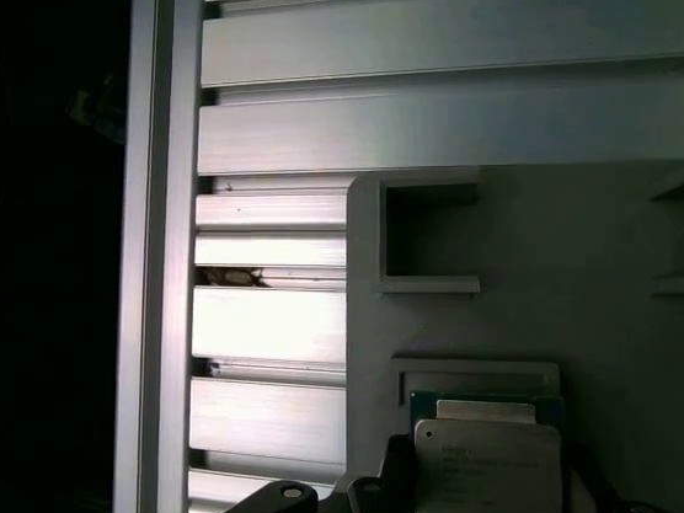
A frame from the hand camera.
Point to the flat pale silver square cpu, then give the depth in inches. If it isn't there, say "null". (490, 484), 4.7 in
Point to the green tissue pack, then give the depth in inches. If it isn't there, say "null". null
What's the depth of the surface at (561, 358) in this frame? 6.6 in
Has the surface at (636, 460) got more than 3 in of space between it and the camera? yep
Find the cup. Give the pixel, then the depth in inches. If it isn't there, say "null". null
